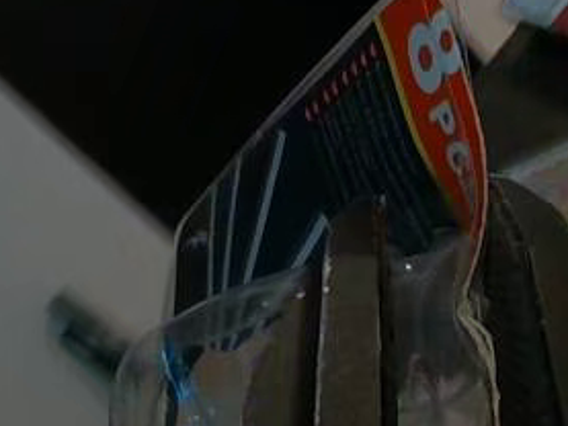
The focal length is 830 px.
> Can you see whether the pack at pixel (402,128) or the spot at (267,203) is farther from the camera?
spot at (267,203)
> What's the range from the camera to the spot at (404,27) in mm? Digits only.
117
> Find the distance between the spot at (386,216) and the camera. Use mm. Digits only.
115
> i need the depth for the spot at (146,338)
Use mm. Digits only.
160
